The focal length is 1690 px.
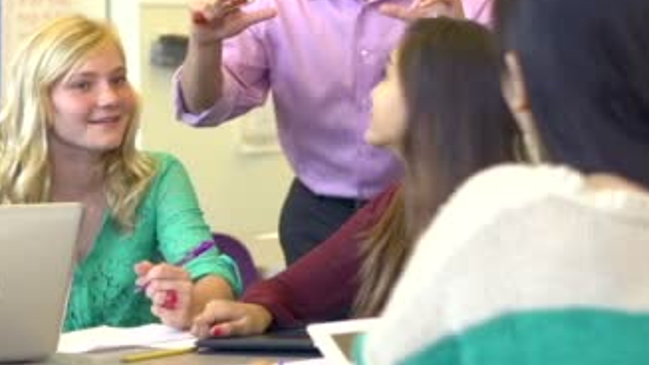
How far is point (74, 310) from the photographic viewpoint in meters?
2.96

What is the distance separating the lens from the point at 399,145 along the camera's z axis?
2.05m

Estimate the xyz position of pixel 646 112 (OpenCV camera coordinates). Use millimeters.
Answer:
(264, -58, 1402)

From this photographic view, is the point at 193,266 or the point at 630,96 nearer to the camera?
the point at 630,96

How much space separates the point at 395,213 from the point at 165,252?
61cm

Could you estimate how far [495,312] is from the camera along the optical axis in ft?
4.39

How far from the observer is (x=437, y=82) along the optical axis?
1.93 meters

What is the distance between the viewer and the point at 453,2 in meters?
3.12

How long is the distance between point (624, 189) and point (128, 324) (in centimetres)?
172

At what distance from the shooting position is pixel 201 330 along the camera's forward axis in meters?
2.46

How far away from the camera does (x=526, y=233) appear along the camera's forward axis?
1.34 metres

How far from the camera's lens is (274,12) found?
10.4 ft

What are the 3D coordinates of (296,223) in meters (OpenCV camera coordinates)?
(-0.06, 0.09, 3.56)

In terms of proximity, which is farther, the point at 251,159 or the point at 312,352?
the point at 251,159

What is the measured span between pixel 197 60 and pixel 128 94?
0.61ft

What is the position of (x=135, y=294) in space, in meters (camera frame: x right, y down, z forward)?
(-0.34, 0.20, 3.00)

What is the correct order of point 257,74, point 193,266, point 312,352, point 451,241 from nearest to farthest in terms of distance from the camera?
point 451,241
point 312,352
point 193,266
point 257,74

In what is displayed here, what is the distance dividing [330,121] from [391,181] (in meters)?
0.21

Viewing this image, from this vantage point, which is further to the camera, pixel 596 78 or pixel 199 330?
pixel 199 330

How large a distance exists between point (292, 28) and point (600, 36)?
2.22 m

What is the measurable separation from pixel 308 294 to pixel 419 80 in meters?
0.78

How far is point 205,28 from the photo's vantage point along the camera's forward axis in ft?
10.4

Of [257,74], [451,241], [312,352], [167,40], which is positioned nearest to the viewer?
[451,241]
